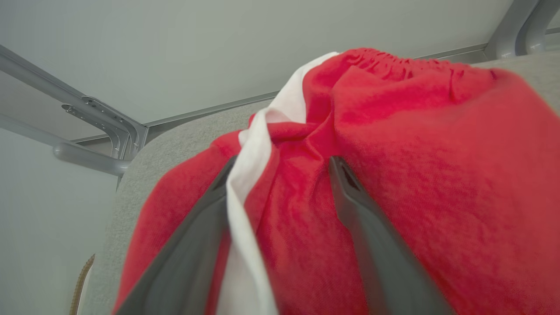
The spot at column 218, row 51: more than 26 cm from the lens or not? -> yes
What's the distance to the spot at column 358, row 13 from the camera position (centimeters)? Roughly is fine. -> around 33 cm
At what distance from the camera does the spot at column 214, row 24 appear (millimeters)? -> around 331 mm
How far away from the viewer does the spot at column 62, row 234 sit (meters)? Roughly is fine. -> around 0.38 m
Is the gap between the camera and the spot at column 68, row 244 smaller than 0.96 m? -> yes
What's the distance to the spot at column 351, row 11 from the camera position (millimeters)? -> around 330 mm
